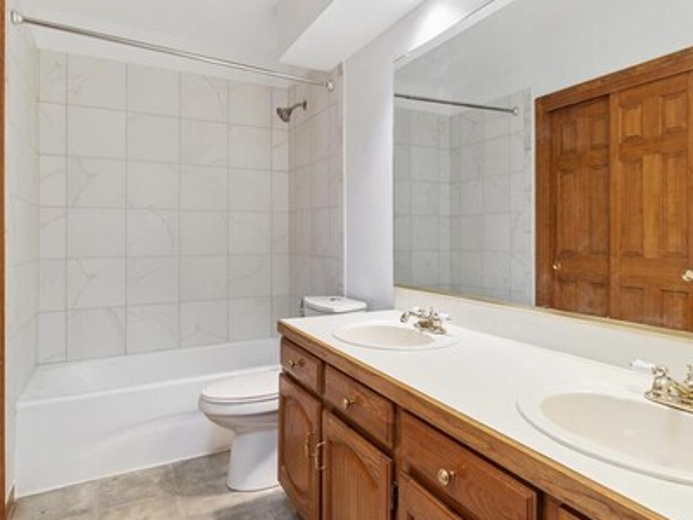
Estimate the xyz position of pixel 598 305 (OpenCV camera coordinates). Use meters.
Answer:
(0.71, 0.13, 1.30)

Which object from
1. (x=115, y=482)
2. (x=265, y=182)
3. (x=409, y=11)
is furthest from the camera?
(x=265, y=182)

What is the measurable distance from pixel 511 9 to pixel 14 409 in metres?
2.54

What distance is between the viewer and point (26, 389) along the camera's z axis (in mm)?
2530

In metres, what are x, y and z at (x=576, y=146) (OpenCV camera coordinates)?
(0.70, -0.35, 1.38)

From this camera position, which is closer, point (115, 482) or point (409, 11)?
point (409, 11)

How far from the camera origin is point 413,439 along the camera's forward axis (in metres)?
1.10

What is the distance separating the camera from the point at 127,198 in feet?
10.1

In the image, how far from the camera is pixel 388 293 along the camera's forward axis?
7.54 ft

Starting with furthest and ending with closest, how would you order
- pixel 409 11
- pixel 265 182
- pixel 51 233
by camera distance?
pixel 265 182
pixel 51 233
pixel 409 11

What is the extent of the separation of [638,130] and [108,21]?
288 cm

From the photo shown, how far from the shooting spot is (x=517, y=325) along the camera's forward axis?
5.11ft

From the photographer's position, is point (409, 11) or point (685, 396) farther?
point (409, 11)

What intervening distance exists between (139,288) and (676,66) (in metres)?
2.99

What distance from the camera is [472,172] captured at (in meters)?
1.83

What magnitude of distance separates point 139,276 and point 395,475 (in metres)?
2.44

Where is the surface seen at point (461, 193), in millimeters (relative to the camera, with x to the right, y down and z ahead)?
(469, -271, 1886)

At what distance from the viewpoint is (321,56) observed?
101 inches

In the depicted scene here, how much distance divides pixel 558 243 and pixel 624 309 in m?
0.30

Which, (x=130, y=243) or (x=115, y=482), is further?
(x=130, y=243)

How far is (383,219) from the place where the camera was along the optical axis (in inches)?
90.1

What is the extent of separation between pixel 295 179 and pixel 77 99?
1.33 m

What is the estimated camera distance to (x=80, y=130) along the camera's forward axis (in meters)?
2.92
